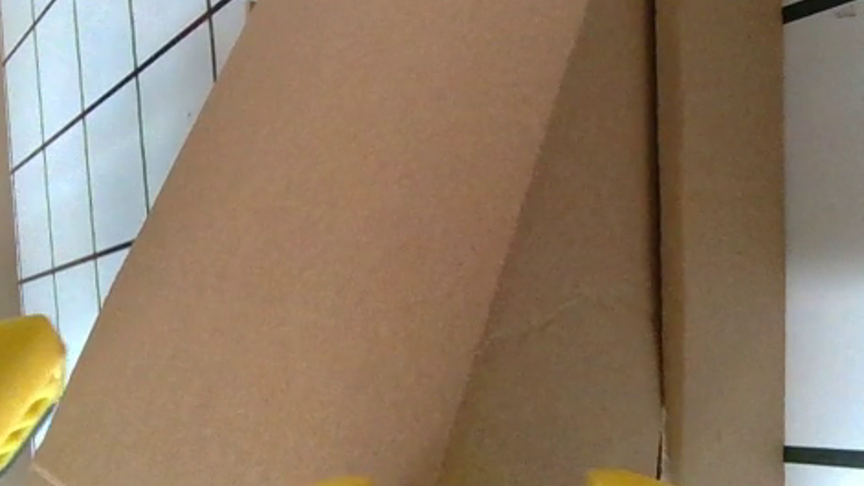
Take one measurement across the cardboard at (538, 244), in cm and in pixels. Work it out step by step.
Physical size ≈ 17.0 cm
Endpoints: (219, 84), (781, 367)
Apparent size = √((781 − 219)² + (367 − 84)²) = 629 px
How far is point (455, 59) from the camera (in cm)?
13.8
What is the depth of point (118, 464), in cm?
15.6
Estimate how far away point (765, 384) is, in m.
0.159
